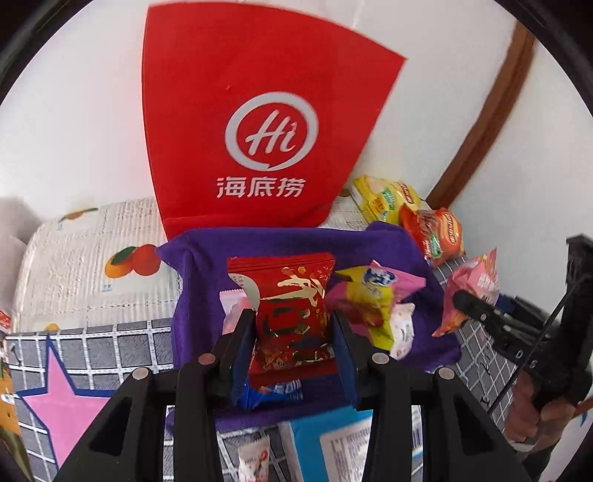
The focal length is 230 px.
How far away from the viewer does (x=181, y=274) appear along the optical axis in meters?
0.216

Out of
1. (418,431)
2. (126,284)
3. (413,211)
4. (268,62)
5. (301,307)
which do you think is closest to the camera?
(301,307)

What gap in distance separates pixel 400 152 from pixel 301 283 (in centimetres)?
46.1

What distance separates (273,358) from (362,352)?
0.145ft

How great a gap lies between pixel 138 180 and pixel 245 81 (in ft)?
0.801

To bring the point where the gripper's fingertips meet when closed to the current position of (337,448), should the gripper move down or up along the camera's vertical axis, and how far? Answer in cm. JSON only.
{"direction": "down", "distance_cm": 11.5}

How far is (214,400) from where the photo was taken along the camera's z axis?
0.062 meters

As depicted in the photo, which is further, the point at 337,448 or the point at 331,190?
the point at 331,190

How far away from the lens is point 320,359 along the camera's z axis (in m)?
0.107

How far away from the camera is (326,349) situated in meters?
0.107

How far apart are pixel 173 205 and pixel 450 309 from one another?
0.298m

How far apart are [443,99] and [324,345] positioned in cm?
53.1

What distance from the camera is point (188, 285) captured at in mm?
208

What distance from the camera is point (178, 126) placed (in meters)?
0.146

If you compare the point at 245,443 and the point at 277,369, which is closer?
the point at 277,369

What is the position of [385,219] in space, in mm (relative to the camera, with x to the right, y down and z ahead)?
(158, -64, 360)

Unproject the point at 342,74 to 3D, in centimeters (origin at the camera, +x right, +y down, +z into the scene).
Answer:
(4.3, -15.6, 14.4)

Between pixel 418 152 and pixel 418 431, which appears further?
pixel 418 152

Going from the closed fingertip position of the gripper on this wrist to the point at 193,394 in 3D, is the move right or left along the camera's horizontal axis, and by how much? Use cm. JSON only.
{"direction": "left", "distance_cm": 3.0}

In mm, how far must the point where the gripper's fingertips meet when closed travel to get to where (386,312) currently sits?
127

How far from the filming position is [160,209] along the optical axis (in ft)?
0.703

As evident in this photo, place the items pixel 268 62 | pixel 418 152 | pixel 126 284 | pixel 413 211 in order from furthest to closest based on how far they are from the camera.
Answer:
pixel 418 152
pixel 413 211
pixel 126 284
pixel 268 62

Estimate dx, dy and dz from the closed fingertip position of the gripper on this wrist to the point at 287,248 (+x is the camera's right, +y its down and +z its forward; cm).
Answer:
(-0.6, -4.7, 15.7)

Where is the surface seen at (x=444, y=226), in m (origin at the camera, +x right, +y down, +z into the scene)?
(0.291, -0.059, 0.363)

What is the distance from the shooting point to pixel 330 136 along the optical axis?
7.91 inches

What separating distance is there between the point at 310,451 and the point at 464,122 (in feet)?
2.317

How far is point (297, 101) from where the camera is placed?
0.520ft
